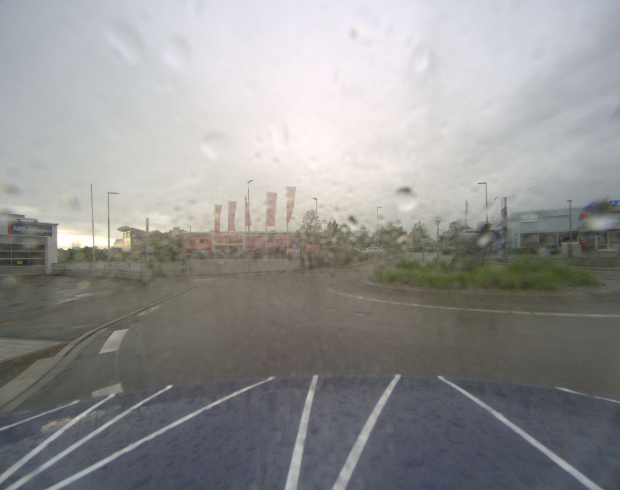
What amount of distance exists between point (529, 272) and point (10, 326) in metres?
16.3

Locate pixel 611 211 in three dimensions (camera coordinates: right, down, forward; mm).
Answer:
(38634, -4281, 30182)

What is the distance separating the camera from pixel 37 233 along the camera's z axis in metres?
22.5

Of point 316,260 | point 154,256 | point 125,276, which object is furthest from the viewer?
point 154,256

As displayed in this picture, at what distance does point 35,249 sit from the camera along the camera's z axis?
966 inches

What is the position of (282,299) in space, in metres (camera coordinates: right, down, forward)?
(-1.02, 2.10, 9.35)

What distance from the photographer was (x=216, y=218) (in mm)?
38796

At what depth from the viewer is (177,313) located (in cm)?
767

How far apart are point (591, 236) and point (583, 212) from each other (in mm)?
4408

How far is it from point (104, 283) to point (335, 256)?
22.5m

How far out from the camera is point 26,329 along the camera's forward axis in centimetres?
609

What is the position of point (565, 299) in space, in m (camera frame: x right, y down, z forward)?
(7.17, 1.53, 6.56)

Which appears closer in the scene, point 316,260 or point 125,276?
point 125,276

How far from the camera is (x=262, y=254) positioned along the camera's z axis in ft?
107

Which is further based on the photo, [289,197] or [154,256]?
[154,256]

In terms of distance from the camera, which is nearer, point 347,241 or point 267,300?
point 267,300

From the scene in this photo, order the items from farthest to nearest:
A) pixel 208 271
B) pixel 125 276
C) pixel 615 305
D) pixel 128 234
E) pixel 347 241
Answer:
1. pixel 128 234
2. pixel 347 241
3. pixel 208 271
4. pixel 125 276
5. pixel 615 305

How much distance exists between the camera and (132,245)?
202ft

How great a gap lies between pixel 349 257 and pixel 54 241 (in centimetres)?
2981

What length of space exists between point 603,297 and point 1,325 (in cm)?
1637

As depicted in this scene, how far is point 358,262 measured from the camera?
1271 inches

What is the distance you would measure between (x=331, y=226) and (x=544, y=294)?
183ft

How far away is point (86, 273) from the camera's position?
822 inches
